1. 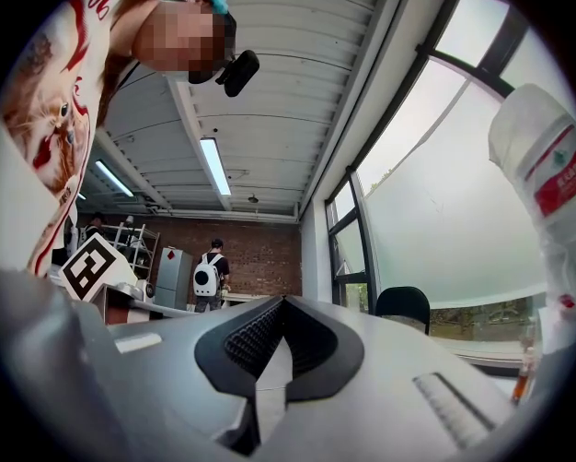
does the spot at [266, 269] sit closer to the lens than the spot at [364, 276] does nope
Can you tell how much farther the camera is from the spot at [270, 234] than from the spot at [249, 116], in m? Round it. 2.0 m
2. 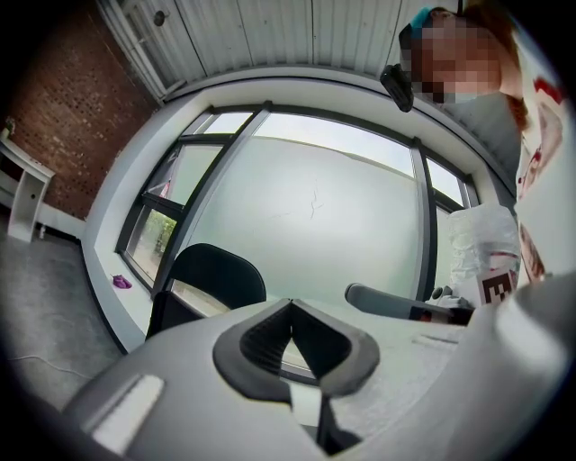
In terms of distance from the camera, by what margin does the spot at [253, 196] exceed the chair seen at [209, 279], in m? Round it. 0.5 m
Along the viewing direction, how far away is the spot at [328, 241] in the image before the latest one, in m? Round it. 2.3 m
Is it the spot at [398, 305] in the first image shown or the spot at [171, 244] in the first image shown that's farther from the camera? the spot at [171, 244] in the first image shown
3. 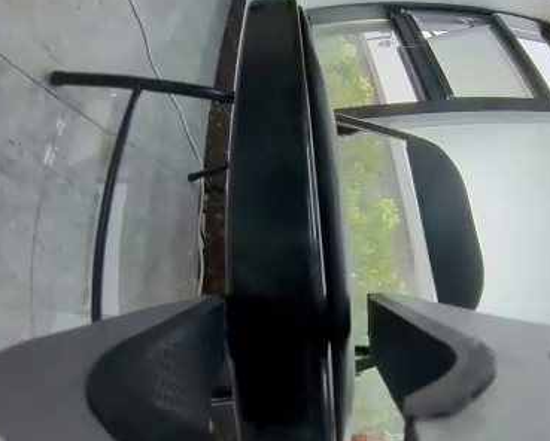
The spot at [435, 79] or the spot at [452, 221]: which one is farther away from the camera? the spot at [435, 79]
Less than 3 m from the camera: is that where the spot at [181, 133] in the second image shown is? yep
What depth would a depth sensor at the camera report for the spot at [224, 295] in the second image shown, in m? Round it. 0.4 m
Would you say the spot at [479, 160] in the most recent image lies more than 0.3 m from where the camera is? yep
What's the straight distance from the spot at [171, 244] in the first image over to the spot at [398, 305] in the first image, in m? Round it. 4.3 m
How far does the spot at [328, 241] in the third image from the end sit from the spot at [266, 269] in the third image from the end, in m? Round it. 1.6 m
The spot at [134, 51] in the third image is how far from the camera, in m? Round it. 0.4 m
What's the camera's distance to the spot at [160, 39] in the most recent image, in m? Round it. 0.5 m
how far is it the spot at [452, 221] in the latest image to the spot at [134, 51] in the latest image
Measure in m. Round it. 0.9 m
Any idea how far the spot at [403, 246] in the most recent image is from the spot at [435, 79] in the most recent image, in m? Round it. 0.9 m
